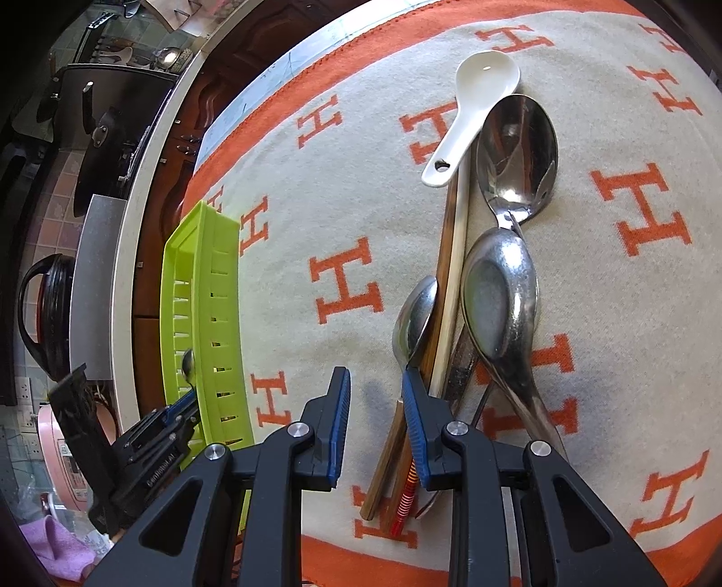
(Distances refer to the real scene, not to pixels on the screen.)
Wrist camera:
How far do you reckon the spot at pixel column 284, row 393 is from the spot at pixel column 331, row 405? Somewhere around 0.108 meters.
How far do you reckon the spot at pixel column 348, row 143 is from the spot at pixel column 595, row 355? Somewhere around 0.198 meters.
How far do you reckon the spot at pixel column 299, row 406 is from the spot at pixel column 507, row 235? Somewhere around 0.164 meters.
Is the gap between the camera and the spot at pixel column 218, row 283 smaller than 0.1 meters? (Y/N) N
